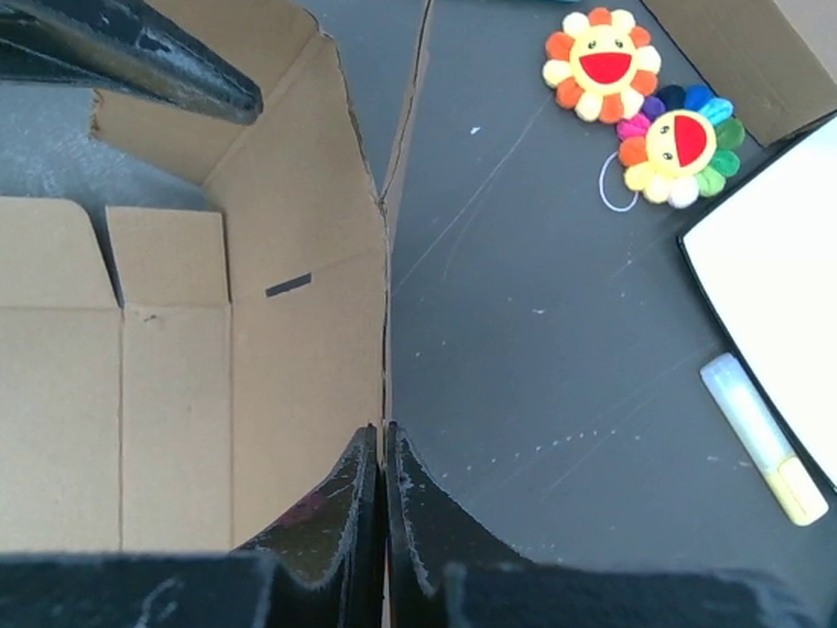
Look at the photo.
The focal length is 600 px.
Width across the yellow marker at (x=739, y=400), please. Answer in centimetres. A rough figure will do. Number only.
2
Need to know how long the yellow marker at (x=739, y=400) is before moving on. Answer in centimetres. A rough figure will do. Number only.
12
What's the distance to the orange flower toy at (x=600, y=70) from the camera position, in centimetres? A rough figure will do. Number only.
34
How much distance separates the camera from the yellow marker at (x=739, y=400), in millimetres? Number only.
360
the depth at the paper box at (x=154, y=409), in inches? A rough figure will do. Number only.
13
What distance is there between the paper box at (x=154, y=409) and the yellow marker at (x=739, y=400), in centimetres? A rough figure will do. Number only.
34
